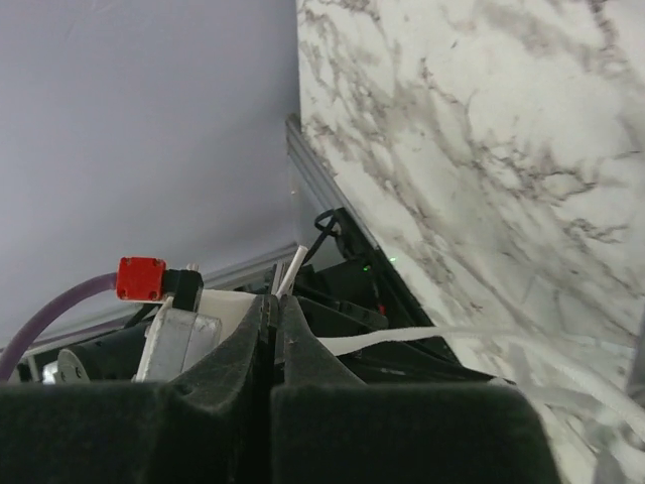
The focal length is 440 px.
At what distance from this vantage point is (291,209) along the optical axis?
0.790m

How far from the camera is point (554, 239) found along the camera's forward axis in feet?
0.818

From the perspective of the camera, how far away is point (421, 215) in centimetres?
37.8

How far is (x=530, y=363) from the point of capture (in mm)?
303

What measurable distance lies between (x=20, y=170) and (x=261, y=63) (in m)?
0.347

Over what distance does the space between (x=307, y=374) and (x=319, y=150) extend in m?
0.512

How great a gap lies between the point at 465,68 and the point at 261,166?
0.468m

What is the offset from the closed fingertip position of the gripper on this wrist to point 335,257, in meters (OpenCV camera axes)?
(0.031, 0.002, 0.465)

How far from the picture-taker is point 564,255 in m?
0.246

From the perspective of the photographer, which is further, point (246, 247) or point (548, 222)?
point (246, 247)

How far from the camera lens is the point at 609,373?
24.3cm

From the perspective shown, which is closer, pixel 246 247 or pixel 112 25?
pixel 112 25

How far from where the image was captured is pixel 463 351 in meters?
0.383

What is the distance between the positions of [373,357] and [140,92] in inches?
18.89

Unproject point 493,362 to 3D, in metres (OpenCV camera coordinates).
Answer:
(0.133, 0.094, 0.348)

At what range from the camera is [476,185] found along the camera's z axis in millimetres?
298

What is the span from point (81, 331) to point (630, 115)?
0.740 meters

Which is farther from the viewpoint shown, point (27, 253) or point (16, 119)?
point (27, 253)

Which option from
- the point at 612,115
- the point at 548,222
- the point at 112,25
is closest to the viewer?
the point at 612,115

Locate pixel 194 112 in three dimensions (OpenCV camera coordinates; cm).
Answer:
(-17.6, -17.7, 58.9)

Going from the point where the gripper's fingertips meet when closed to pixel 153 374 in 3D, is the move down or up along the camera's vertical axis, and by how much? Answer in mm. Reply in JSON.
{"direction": "down", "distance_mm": 30}

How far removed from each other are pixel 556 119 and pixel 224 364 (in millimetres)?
212

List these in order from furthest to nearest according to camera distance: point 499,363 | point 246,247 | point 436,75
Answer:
point 246,247
point 499,363
point 436,75

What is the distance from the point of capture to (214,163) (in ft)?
2.170

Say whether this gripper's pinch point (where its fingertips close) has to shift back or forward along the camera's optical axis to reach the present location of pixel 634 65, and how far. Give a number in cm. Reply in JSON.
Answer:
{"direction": "forward", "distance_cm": 3.3}

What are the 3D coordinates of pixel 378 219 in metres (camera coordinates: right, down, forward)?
(0.058, -0.024, 0.464)

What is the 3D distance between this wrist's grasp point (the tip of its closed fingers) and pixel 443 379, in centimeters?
11.8
